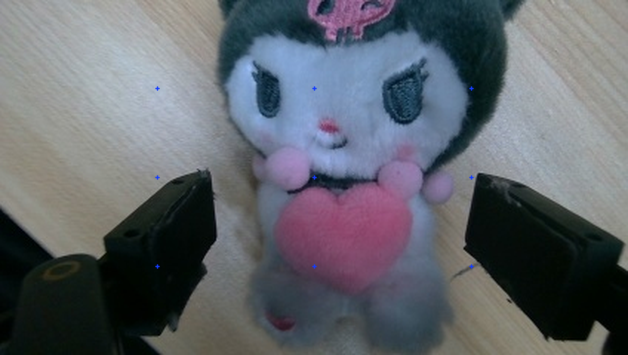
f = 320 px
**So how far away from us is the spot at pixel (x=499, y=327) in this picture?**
Maybe 127 millimetres.

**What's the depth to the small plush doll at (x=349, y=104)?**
Close to 69 millimetres.

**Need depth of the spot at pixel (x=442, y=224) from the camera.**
Approximately 121 millimetres.

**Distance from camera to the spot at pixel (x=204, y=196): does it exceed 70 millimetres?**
yep

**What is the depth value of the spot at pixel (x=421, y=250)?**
Depth: 80 millimetres.

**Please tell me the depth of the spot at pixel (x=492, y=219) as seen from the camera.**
Roughly 82 millimetres from the viewpoint.

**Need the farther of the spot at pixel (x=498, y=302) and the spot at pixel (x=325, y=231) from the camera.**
The spot at pixel (x=498, y=302) is farther.

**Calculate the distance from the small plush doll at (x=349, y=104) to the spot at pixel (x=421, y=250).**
41 millimetres

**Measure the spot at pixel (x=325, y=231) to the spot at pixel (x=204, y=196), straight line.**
37 millimetres

